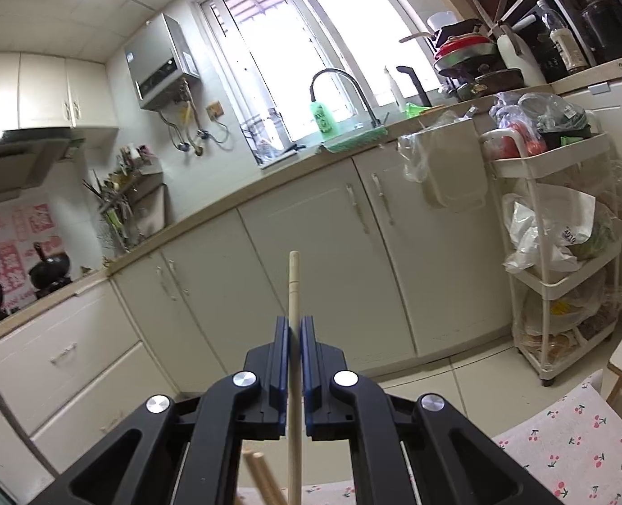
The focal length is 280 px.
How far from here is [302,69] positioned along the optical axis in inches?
49.84

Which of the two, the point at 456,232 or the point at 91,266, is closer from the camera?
the point at 456,232

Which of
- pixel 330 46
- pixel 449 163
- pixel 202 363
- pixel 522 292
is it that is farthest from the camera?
pixel 330 46

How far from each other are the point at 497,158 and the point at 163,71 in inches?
60.15

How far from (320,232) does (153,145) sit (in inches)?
50.20

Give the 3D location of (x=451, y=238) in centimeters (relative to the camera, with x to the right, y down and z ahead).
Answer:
(39.1, -4.1, 70.0)

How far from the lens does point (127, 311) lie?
105.4cm

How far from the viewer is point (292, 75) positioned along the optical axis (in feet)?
4.213

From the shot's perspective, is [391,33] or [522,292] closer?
[522,292]

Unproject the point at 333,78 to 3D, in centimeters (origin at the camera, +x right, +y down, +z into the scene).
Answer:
(13.0, -91.5, 125.2)

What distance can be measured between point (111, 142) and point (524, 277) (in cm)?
225.6

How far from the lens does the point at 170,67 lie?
3.513ft

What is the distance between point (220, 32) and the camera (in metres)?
1.244

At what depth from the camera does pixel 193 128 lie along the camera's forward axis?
4.276 feet

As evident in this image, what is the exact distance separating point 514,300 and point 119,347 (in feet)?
4.909

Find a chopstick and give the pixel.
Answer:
(293, 298)

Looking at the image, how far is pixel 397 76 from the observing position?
1136mm

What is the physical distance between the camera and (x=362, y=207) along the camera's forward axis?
0.744 meters
